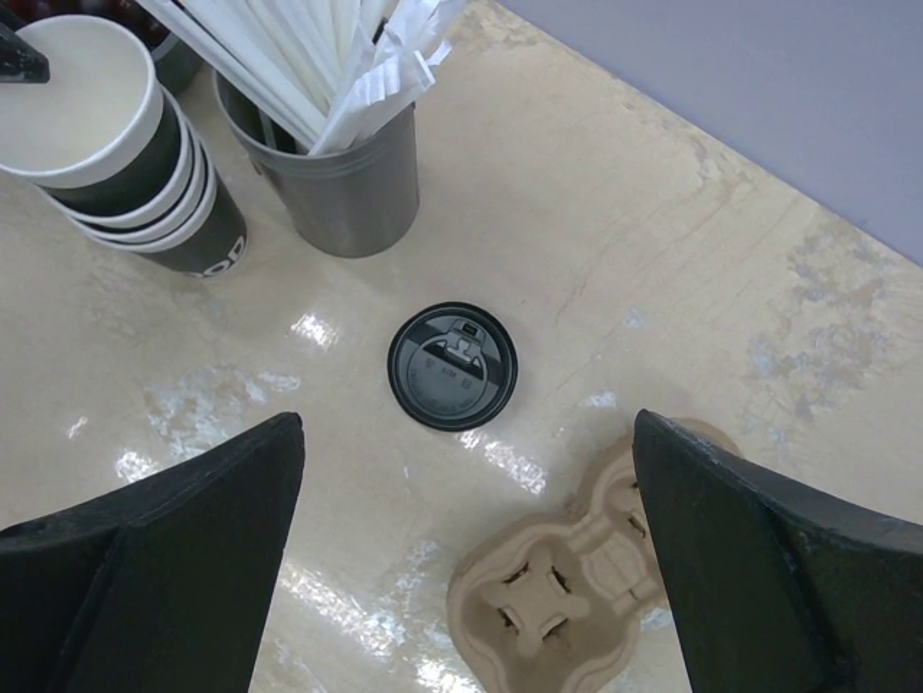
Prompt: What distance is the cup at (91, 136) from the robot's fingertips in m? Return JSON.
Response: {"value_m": 0.285}

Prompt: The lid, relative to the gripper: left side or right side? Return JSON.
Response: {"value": "left"}

